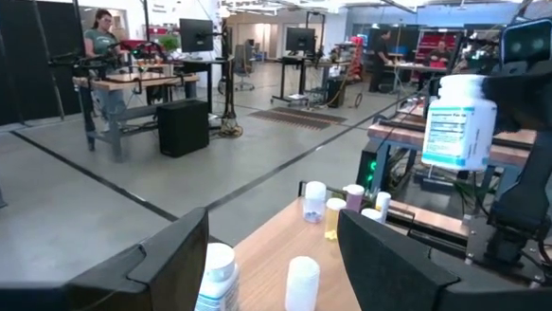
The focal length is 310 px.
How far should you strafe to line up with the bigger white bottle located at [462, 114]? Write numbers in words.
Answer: Right by one hundred ninety-two millimetres
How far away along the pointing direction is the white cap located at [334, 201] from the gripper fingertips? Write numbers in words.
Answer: Three hundred seventeen millimetres
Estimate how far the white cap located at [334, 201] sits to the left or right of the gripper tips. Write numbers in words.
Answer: Right by one hundred thirteen millimetres
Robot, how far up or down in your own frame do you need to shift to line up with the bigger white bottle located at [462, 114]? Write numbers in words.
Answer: Up by six millimetres
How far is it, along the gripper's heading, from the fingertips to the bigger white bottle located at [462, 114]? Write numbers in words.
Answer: One hundred ninety-six millimetres
